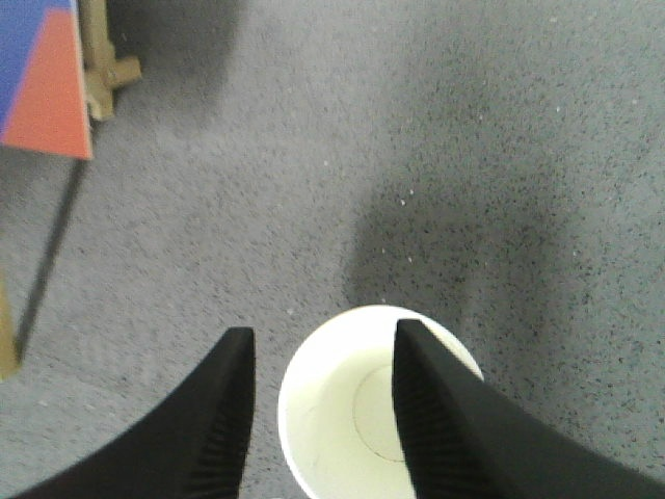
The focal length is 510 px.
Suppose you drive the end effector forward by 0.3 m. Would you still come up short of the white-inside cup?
no
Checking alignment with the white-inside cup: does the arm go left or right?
right
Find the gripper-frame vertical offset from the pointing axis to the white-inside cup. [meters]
down 0.161
